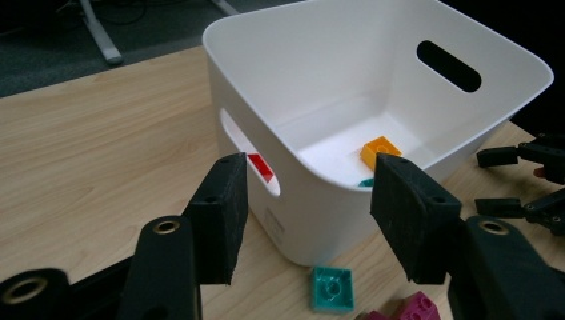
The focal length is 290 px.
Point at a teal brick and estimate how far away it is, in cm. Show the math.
Location: (333, 288)
Opposite edges: (311, 290), (352, 290)
Span in pixels = 352 - 311 = 41 px
Actual span: about 3.4 cm
Depth = focal length * actual span / span in pixels = 290 * 3.4 / 41 = 24.0 cm
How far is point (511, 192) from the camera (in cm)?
35.0
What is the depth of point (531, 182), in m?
0.365
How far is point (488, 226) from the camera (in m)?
0.068
